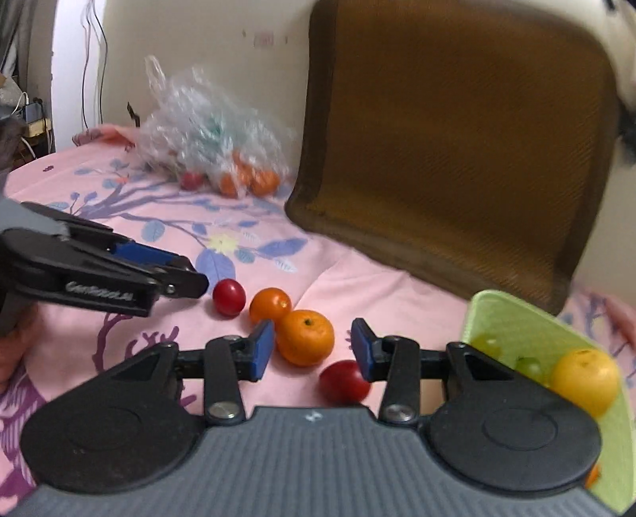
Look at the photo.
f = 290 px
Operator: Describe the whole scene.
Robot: A robot gripper points toward a few small red and orange fruits on a pink cloth with a branch and leaf pattern. A light green basket holding fruit sits on the right, with a brown mesh panel behind it. A clear plastic bag with more fruit lies toward the back, and another black gripper reaches in from the left.
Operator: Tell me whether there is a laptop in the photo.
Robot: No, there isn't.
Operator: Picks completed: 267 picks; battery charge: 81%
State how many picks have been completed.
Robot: 267 picks have been completed.
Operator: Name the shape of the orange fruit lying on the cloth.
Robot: Round, like a ball.
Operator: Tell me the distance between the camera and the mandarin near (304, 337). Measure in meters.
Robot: 0.164
